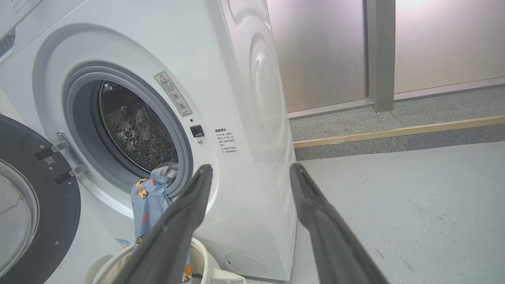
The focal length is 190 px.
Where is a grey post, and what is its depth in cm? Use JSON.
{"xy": [383, 98], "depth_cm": 102.5}
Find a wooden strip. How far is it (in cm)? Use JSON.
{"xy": [467, 123], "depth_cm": 77.6}
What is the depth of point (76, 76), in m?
0.381
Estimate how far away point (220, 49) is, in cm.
27.8
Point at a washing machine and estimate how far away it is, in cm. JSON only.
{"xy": [141, 86], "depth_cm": 34.9}
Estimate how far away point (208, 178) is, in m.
0.096
